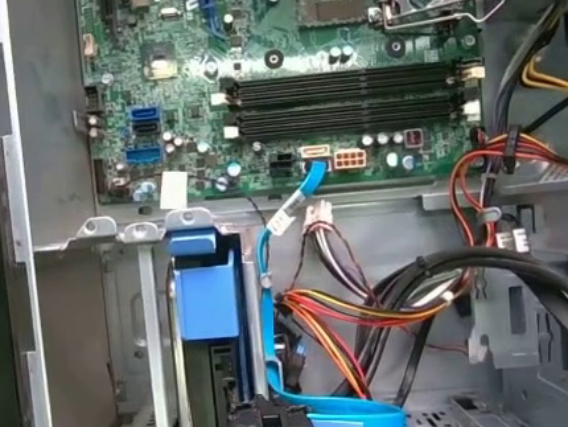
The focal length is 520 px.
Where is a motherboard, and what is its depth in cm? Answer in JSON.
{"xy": [245, 60], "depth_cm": 32.5}
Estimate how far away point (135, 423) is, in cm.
31.4
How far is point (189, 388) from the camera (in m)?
0.20
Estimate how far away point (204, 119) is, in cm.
32.8
